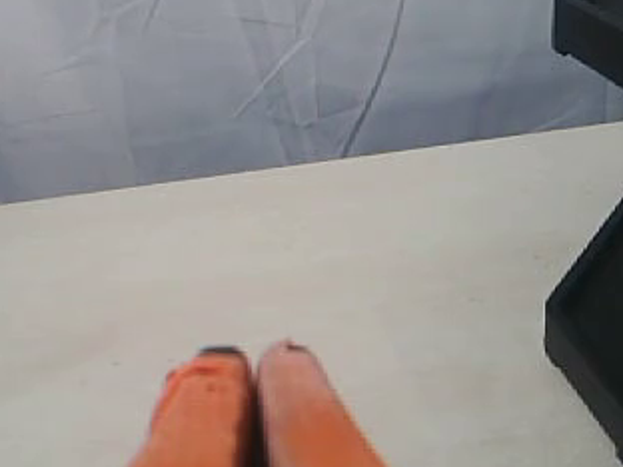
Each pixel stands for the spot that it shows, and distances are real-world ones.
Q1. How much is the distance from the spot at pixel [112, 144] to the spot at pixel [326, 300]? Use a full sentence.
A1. The vector from the spot at pixel [112, 144] to the spot at pixel [326, 300] has a length of 30.8 cm.

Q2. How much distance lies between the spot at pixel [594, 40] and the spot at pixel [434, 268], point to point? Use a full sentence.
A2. Measured point to point, the spot at pixel [594, 40] and the spot at pixel [434, 268] are 21.2 cm apart.

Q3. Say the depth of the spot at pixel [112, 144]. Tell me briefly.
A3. The spot at pixel [112, 144] sits 78.8 cm from the camera.

